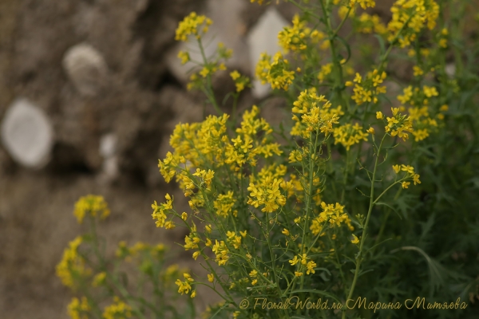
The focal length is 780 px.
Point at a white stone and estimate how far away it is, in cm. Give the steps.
Pixel: (264, 44)
Edge pixels: (255, 96), (271, 6)
Size in the image = √((271 - 255)² + (96 - 6)²) = 91 px
Physical size ≈ 11.9 cm
Depth = focal length × physical size / size in the image = 780 × 11.9 / 91 = 102.0 cm
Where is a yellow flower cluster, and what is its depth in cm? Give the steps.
Pixel: (251, 140)
Edge pixels: (235, 163), (264, 120)
Size in the image = √((264 - 235)² + (163 - 120)²) = 52 px
Physical size ≈ 4.3 cm
Depth = focal length × physical size / size in the image = 780 × 4.3 / 52 = 64.5 cm
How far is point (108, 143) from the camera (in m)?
1.079
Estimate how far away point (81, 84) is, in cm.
108.2
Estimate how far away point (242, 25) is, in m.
1.027
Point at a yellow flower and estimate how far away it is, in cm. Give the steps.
Pixel: (192, 26)
Edge pixels: (175, 36), (208, 18)
Size in the image = √((208 - 175)² + (36 - 18)²) = 38 px
Physical size ≈ 3.4 cm
Depth = focal length × physical size / size in the image = 780 × 3.4 / 38 = 69.8 cm
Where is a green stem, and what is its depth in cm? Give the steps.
Pixel: (209, 81)
Edge pixels: (199, 39), (218, 114)
Size in the image = √((218 - 199)² + (114 - 39)²) = 77 px
Physical size ≈ 7.0 cm
Depth = focal length × physical size / size in the image = 780 × 7.0 / 77 = 70.9 cm
